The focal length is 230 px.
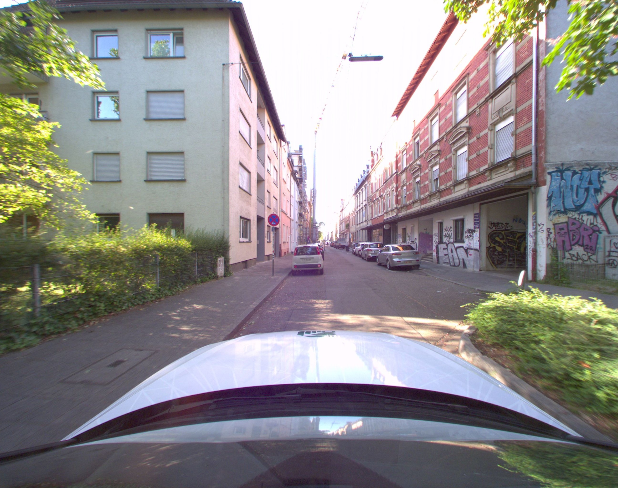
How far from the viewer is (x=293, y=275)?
11622mm

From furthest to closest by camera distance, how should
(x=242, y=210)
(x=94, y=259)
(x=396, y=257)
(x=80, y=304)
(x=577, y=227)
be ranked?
(x=396, y=257), (x=242, y=210), (x=577, y=227), (x=94, y=259), (x=80, y=304)

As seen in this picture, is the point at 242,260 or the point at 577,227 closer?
the point at 577,227

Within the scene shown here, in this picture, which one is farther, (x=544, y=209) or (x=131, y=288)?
(x=544, y=209)

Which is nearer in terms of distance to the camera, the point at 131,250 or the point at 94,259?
the point at 94,259

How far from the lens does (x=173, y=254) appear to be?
6455 mm

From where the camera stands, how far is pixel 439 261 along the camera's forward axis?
1527 cm

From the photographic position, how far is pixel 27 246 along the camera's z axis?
3.44 metres

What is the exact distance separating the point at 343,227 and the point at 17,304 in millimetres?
75365

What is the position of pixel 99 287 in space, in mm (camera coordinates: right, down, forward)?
(-4048, 842, 4382)

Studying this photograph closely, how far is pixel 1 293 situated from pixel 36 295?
18.6 inches

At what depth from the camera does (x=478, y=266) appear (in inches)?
453

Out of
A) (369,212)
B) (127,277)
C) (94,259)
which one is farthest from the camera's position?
(369,212)

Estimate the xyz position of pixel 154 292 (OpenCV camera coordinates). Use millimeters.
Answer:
(-3984, 1247, 5811)

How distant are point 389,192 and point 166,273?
24212 mm

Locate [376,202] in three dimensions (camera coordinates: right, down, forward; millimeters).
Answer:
(8848, -5546, 32217)

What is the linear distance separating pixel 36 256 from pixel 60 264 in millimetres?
298

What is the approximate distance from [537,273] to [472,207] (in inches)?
181

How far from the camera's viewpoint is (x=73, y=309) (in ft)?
12.9

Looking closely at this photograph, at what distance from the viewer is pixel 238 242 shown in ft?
38.0

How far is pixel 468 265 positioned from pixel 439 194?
17.1ft

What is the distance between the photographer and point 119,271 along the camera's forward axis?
4887 millimetres

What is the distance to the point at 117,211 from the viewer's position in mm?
10576
